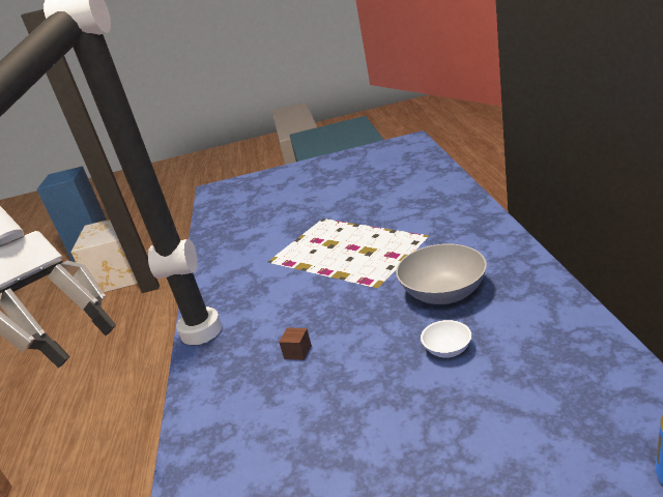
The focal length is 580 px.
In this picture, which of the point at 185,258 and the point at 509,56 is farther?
the point at 509,56

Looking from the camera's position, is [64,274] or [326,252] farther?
[326,252]

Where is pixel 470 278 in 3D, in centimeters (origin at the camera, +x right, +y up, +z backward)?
(25.6, -5.4, -106.3)

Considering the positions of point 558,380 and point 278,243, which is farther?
point 278,243

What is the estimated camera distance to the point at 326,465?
779 mm

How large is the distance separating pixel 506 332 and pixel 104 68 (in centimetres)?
73.9

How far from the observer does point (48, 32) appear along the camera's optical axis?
78.5 centimetres

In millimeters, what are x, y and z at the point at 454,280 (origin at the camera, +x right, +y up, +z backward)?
(230, -59, -1084)

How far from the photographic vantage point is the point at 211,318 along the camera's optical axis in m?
1.081

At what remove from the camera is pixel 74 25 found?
2.639 feet

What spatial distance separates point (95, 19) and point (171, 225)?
0.337 meters

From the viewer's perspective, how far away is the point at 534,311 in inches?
38.13

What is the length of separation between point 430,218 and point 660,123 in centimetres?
48.7

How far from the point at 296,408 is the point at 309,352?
129 mm

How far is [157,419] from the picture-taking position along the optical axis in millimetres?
2300

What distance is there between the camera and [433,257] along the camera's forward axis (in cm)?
111.1

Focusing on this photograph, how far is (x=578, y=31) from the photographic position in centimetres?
130.4
